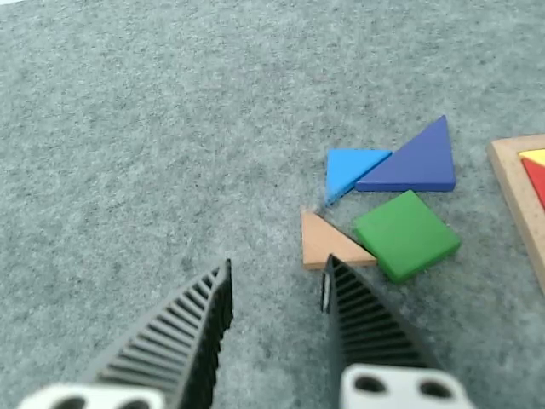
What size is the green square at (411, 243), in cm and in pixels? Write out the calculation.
Actual size: about 3.2 cm
Opposite edges: (388, 202), (425, 268)
Size in pixels = sqrt((425 - 388)^2 + (268 - 202)^2) = 76 px
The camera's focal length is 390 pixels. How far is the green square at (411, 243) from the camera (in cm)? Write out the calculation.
Distance from the camera = focal length * actual size / size in pixels = 390 * 3.2 / 76 = 16.4 cm
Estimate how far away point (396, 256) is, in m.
0.167
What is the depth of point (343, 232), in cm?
18.2
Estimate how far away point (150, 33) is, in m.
0.272
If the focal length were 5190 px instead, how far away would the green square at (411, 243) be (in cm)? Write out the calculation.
Distance from the camera = focal length * actual size / size in pixels = 5190 * 3.2 / 76 = 218.5 cm
